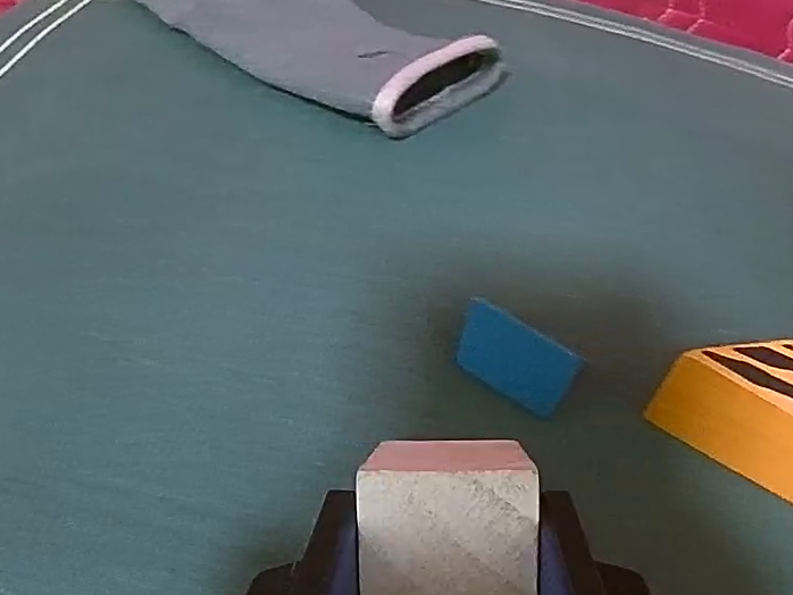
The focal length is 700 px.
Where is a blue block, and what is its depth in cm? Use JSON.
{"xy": [503, 352], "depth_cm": 17.8}
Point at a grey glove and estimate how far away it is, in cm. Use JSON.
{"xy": [257, 3], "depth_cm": 28.9}
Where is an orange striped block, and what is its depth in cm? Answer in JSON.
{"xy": [756, 409], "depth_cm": 16.7}
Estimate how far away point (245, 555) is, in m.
0.142
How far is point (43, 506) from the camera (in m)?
0.137
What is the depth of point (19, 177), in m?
0.211
